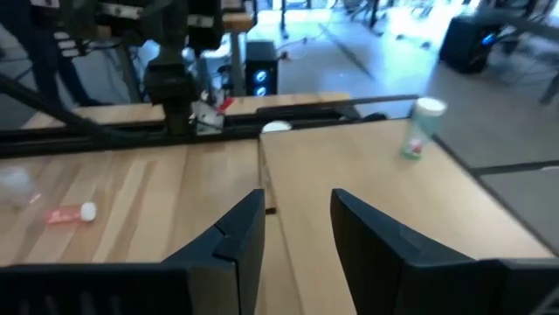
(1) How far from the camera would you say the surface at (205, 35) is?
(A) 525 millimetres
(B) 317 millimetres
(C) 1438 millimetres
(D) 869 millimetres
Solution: (B)
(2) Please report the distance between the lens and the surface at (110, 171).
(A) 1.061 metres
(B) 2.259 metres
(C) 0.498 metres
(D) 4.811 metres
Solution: (C)
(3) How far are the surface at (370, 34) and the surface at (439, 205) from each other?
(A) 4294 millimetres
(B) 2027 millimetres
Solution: (A)
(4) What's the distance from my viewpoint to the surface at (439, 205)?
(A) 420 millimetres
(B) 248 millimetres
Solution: (B)
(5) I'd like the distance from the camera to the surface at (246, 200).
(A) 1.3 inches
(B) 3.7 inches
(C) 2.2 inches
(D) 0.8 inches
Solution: (B)
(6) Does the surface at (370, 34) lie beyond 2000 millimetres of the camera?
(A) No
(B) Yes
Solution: (B)
